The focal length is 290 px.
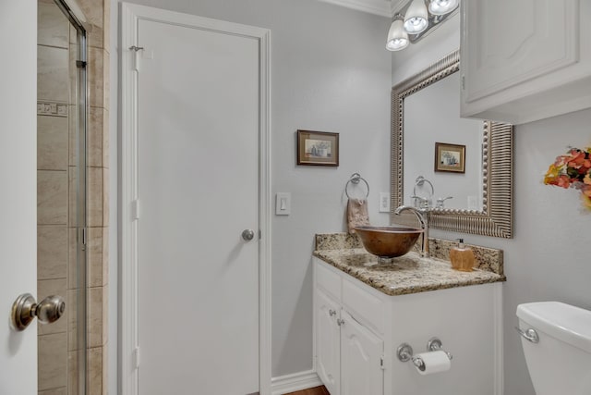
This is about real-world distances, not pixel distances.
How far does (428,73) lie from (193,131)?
54.0 inches

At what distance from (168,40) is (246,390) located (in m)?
2.02

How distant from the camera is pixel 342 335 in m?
1.46

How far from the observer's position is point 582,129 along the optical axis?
3.29 feet

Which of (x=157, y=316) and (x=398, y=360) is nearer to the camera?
(x=398, y=360)

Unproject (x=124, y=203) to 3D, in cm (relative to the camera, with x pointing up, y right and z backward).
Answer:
(-3, -87, -147)

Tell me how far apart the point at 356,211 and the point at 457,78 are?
3.01 feet

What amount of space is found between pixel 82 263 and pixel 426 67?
2.02m

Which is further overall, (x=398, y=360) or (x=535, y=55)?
(x=398, y=360)

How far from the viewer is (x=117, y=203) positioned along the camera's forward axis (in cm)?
147

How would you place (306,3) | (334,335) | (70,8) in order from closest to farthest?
(70,8) < (334,335) < (306,3)

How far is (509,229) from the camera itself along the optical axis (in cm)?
123

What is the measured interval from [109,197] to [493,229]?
5.81ft

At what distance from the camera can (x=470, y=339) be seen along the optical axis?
1212 millimetres

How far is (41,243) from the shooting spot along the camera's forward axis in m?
0.93

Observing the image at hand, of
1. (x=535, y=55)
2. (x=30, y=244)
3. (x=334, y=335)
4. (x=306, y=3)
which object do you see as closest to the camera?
(x=30, y=244)

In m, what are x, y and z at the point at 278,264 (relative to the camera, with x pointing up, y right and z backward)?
(-0.41, -0.10, -1.77)

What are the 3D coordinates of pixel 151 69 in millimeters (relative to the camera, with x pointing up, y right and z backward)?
(674, -759, -1530)

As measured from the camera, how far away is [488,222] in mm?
1328

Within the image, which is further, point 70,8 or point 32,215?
point 70,8

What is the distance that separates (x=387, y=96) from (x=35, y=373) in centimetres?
212

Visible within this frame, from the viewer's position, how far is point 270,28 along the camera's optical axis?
1.74 m

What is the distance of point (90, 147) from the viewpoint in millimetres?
1277
